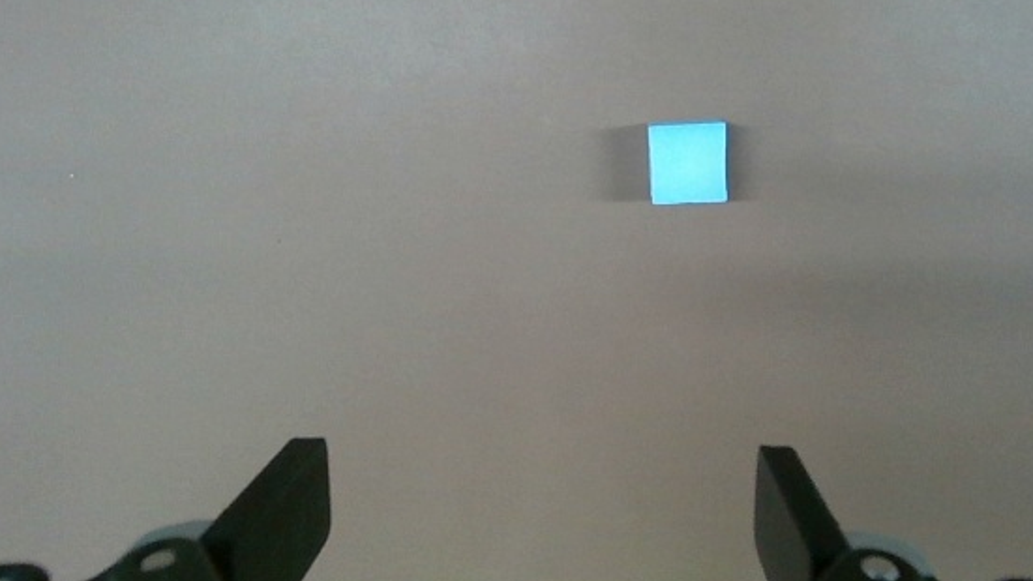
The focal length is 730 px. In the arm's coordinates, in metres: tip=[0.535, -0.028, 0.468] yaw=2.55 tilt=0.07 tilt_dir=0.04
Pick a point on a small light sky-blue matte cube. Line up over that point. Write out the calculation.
Small light sky-blue matte cube: at (685, 148)
Spot straight below the gripper: (608, 212)
Error right in the picture ~ 0.062 m
Error up in the picture ~ 0.057 m
Picture right, in the arm's axes = (cos(yaw), sin(yaw)) = (cos(2.55), sin(2.55)) = (-0.830, 0.558)
Picture up, in the arm's axes = (-sin(yaw), cos(yaw)) = (-0.558, -0.830)
Move = error right * picture right + error up * picture up = 0.062 * (-0.830, 0.558) + 0.057 * (-0.558, -0.830) = (-0.083, -0.013) m
Target = tip + move = (0.535, -0.028) + (-0.083, -0.013) = (0.452, -0.041) m
Length of the move = sqrt((-0.083)**2 + (-0.013)**2) = 0.084 m
Lined up before the move (within 0.02 m)? 0.084 >= 0.02, so no
